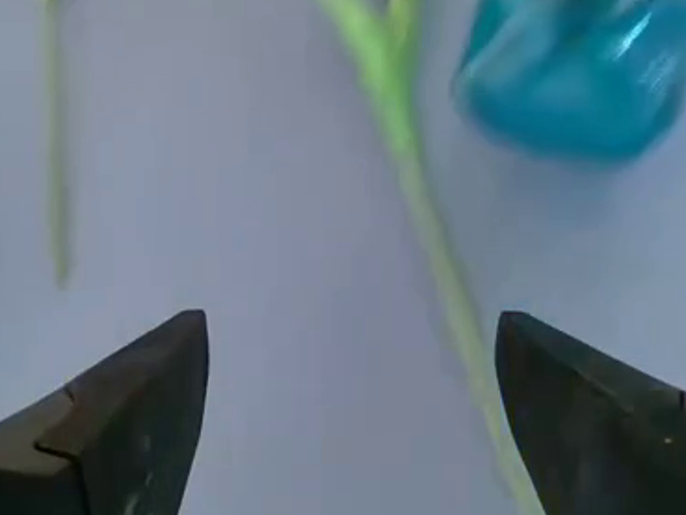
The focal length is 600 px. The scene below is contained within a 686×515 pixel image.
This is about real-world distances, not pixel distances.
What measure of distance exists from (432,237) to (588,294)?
0.071 m

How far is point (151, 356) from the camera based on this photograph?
82mm

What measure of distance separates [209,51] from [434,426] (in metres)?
0.241

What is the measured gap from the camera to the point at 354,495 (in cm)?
28.5

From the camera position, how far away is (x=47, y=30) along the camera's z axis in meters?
0.393

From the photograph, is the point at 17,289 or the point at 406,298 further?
the point at 17,289

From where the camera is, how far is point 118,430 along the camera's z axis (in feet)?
0.211

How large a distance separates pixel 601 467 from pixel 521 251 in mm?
202

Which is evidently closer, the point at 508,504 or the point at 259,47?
the point at 508,504

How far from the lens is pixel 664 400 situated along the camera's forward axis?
74 millimetres

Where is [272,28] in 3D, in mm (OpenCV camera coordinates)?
(-40, -129, 331)

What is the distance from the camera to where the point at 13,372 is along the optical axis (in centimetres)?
36.8

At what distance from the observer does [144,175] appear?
351mm

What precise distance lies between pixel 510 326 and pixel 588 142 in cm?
13.2

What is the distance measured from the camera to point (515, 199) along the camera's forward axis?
27.6 centimetres

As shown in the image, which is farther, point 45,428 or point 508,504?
point 508,504

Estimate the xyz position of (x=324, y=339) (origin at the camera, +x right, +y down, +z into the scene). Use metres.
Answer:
(-0.010, 0.040, 0.300)

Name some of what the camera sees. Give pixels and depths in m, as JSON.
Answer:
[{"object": "blue table", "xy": [238, 253], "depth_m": 0.322}]
